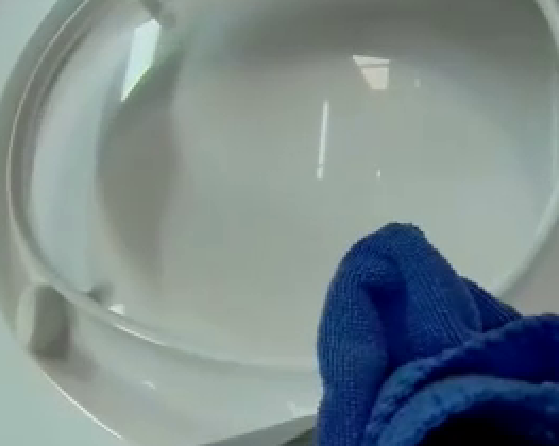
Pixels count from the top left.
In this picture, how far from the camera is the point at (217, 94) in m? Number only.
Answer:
0.240
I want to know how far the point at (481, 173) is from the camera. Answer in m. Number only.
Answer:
0.162
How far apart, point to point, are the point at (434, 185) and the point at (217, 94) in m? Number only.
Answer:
0.170
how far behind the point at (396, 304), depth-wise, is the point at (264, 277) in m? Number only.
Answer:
0.120
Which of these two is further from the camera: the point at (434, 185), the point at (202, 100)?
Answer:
point at (202, 100)
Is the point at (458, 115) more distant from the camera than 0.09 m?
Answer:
Yes
